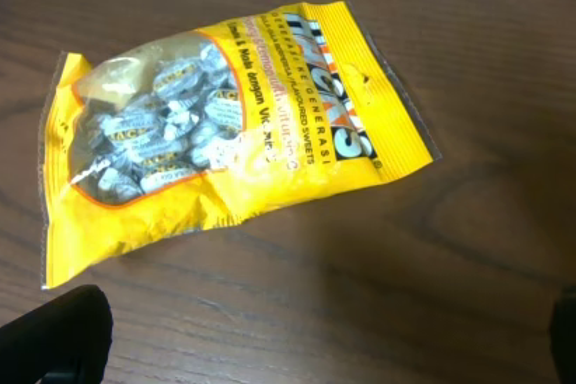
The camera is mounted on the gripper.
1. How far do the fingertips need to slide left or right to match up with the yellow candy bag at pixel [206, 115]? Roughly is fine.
That's 5 centimetres to the left.
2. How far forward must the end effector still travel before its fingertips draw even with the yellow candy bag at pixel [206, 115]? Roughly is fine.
It's 11 centimetres.
